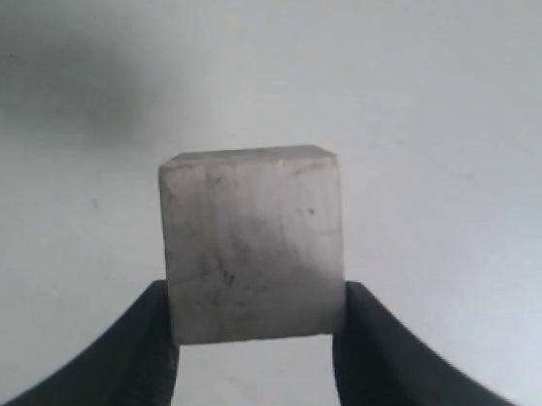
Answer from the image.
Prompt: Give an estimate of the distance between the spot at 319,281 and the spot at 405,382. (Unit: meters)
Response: 0.028 metres

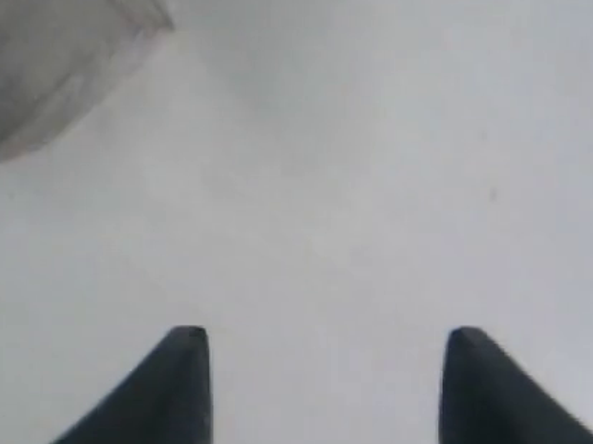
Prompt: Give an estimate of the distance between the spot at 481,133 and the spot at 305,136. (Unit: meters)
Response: 0.040 metres

